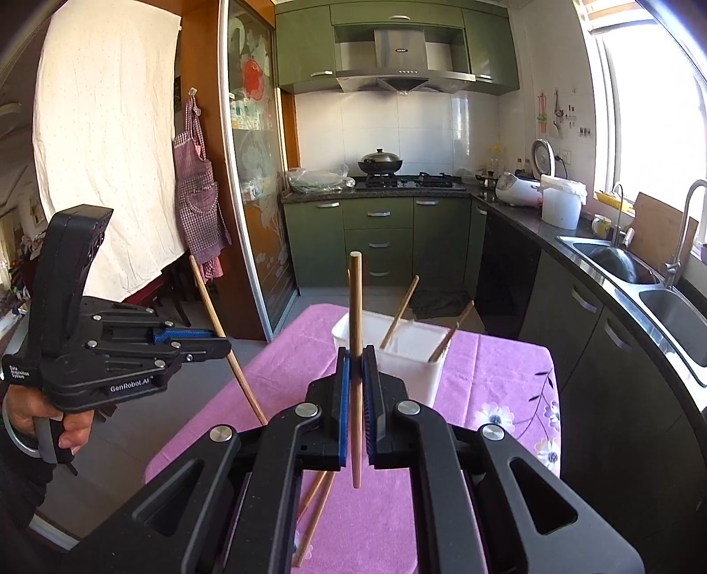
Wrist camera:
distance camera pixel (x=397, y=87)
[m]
1.55
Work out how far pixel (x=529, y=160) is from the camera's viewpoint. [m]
1.46
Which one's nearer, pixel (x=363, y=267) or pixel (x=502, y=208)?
pixel (x=502, y=208)
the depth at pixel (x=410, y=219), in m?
1.75
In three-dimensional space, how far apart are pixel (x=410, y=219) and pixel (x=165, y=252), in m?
1.48
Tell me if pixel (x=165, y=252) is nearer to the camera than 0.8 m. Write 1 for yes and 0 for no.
0
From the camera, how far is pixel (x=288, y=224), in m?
1.83
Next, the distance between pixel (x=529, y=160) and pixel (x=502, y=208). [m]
0.71
